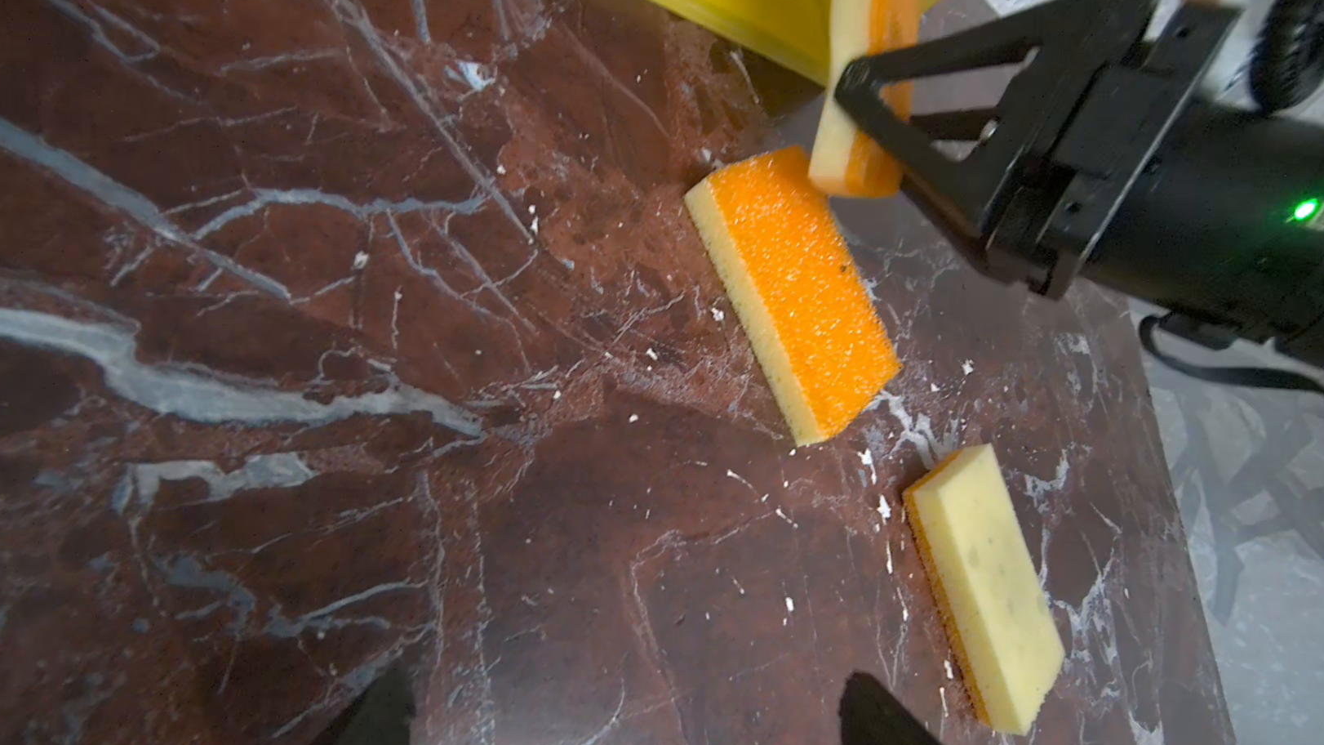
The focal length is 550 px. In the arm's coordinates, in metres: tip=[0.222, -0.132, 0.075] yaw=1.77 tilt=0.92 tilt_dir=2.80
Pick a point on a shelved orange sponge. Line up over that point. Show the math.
Shelved orange sponge: at (760, 213)
Spot straight below the gripper: (473, 658)
Gap right in the image ≈ 0.107 m
Gap up in the image ≈ 0.158 m
Image right, in the arm's axes = (cos(yaw), sin(yaw)) = (cos(1.77), sin(1.77)) = (-0.198, 0.980)
Image up, in the arm's axes = (-sin(yaw), cos(yaw)) = (-0.980, -0.198)
Move = gap right * image right + gap up * image up = 0.107 * (-0.198, 0.980) + 0.158 * (-0.980, -0.198) = (-0.176, 0.074) m
New position = tip + move = (0.222, -0.132) + (-0.176, 0.074) = (0.046, -0.058) m
Distance to move = sqrt((-0.176)^2 + 0.074^2) = 0.191 m
Lined up already (within 0.02 m)? 0.191 >= 0.02, so no
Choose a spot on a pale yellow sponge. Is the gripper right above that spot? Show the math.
Pale yellow sponge: at (983, 577)
Spot straight below the gripper: (473, 658)
Gap right in the image ≈ 0.245 m
Gap up in the image ≈ 0.017 m
Image right, in the arm's axes = (cos(yaw), sin(yaw)) = (cos(1.77), sin(1.77)) = (-0.198, 0.980)
Image up, in the arm's axes = (-sin(yaw), cos(yaw)) = (-0.980, -0.198)
Move = gap right * image right + gap up * image up = 0.245 * (-0.198, 0.980) + 0.017 * (-0.980, -0.198) = (-0.065, 0.237) m
New position = tip + move = (0.222, -0.132) + (-0.065, 0.237) = (0.157, 0.105) m
Distance to move = sqrt((-0.065)^2 + 0.237^2) = 0.246 m
Lined up (within 0.02 m)? 0.246 >= 0.02, so no
